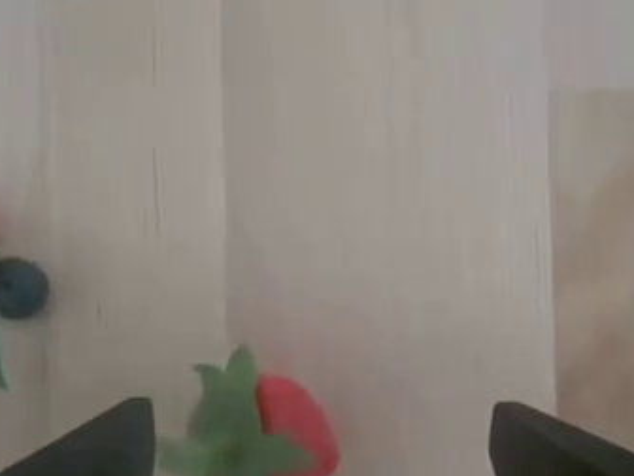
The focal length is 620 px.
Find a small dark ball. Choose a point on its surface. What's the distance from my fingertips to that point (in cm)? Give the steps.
Where the fingertips would meet: at (331, 437), depth ≈ 10.9 cm
Small dark ball: at (16, 280), depth ≈ 15.5 cm
Ahead = object depth - fingertip depth = 15.5 - 10.9 = 4.6 cm
Right of the fingertips ≈ -7.5 cm
Down from the fingertips ≈ -3.2 cm
Distance = √(ahead² + right² + down²) = √(4.6² + (-7.5)² + (-3.2)²) = 9.4 cm
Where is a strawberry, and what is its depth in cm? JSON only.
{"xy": [255, 452], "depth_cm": 15.2}
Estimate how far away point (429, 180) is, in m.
0.176
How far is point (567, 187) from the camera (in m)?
0.181
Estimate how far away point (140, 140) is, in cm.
16.6
